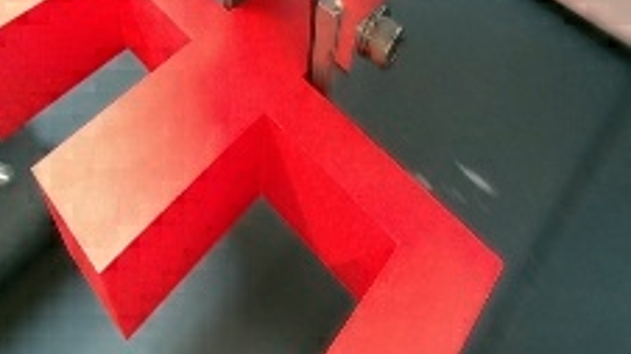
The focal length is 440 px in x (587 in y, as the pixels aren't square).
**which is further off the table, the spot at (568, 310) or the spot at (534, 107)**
spot at (568, 310)

